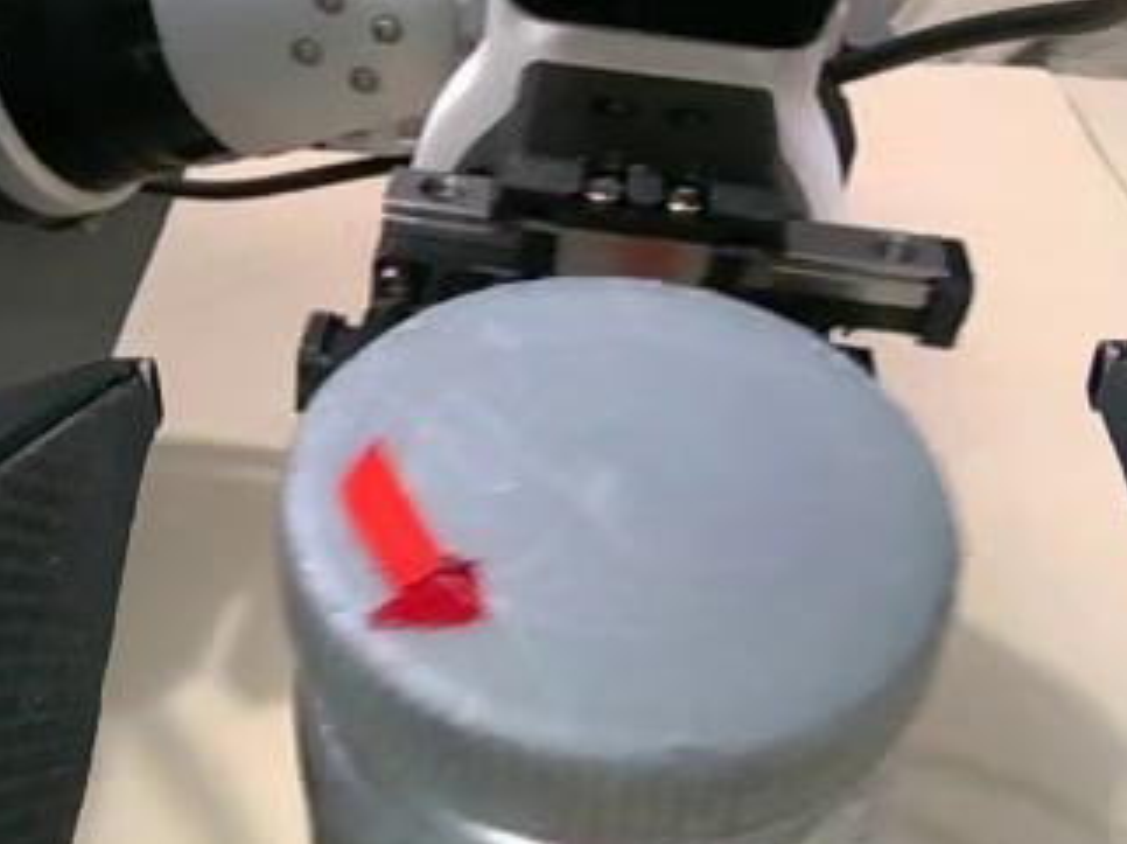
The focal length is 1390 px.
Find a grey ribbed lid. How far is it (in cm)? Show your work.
Position in the image: (701, 520)
Opposite edges: (285, 562), (953, 562)
Size in pixels = 953 - 285 = 668 px
True size: about 4.9 cm
Distance from the camera = focal length * true size / size in pixels = 1390 * 4.9 / 668 = 10.2 cm
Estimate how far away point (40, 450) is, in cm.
8.2
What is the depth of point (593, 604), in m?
0.093
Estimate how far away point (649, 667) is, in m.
0.090
